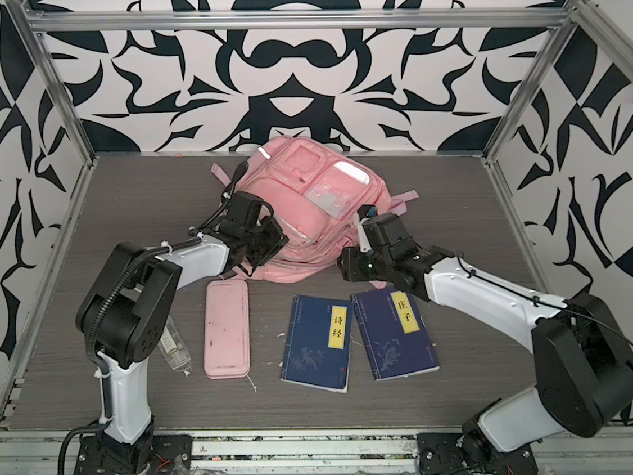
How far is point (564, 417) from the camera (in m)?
0.474
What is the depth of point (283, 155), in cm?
117.6
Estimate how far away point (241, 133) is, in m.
1.241
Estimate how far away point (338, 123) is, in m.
1.227
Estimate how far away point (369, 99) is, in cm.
114.3
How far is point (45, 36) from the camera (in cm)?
99.5
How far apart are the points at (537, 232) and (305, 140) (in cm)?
64.7
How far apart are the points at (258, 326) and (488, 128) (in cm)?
86.9
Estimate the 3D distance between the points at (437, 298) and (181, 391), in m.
0.530
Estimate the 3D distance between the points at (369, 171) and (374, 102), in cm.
20.0
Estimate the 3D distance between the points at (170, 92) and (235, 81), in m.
0.177
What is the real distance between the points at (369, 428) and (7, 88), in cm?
100.7
